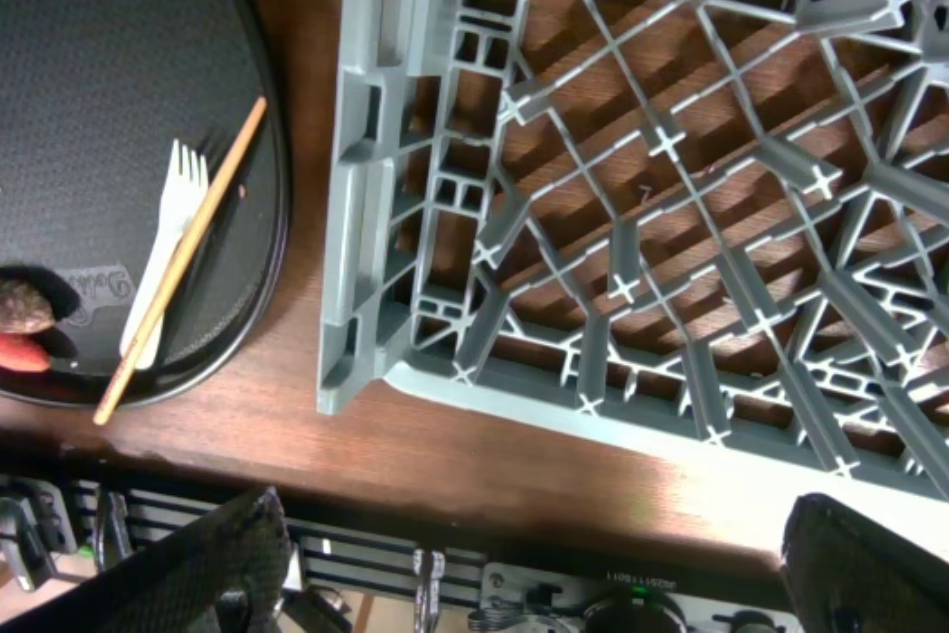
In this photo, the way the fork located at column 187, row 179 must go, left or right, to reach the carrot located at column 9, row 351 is left.
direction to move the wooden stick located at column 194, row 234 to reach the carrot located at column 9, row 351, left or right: left
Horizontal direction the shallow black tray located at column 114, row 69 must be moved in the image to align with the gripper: right.
